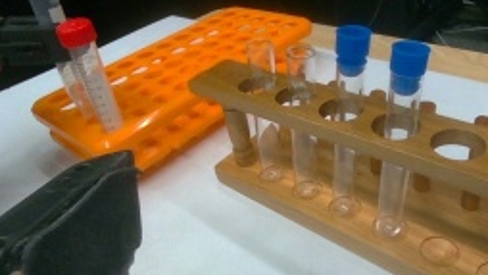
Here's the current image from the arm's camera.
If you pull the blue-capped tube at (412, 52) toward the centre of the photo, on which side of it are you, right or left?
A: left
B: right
A

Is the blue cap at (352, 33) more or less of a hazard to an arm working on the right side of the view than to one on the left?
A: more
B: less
A

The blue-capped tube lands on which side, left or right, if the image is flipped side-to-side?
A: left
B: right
A

